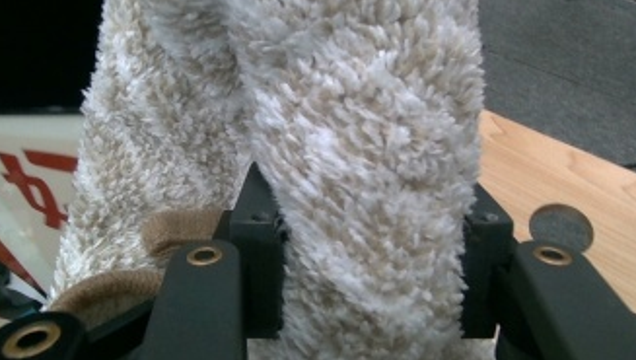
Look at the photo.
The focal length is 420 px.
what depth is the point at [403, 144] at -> It's about 7.4 cm away.
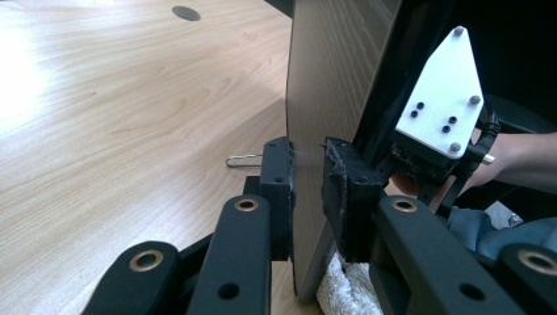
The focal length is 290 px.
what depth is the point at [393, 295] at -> It's about 6.6 cm away.
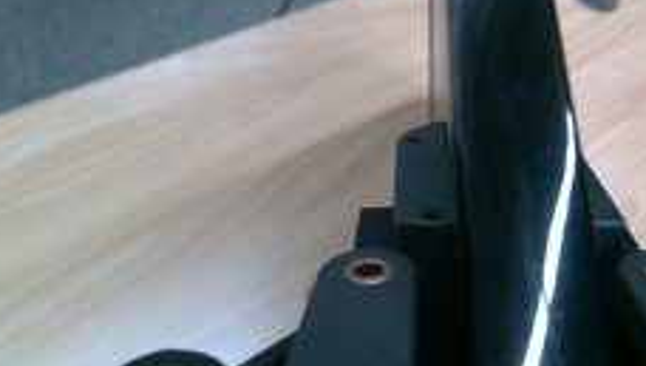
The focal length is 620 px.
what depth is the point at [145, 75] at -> It's about 41.2 cm away.
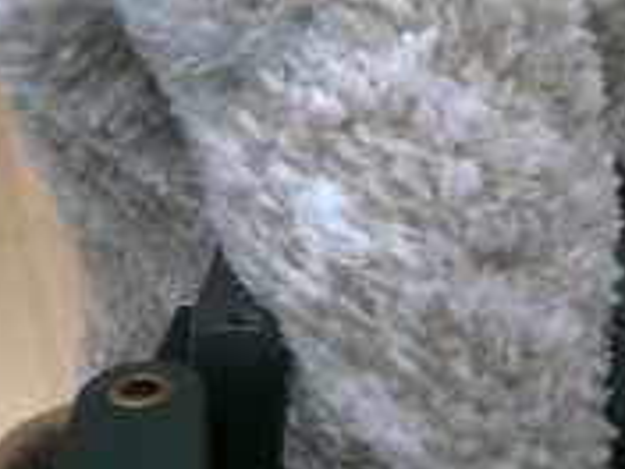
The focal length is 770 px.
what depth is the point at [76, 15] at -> It's about 8.8 cm away.
